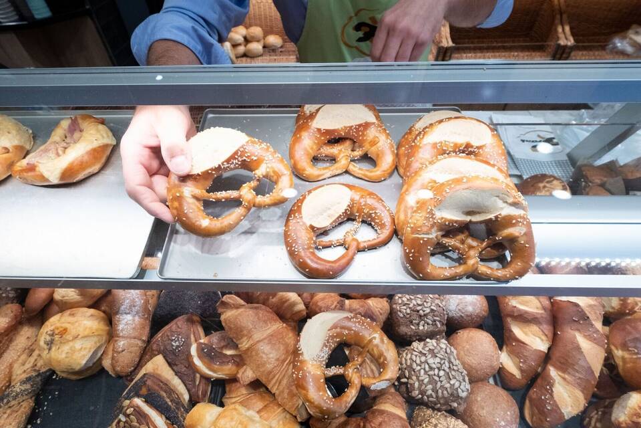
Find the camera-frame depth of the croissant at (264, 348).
63.9cm
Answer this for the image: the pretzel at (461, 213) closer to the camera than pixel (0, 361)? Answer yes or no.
yes
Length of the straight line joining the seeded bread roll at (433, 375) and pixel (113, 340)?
41.7cm
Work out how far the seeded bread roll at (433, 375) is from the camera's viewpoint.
64.3cm
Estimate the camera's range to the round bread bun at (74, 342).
67.1cm
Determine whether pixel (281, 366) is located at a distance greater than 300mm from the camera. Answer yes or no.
yes
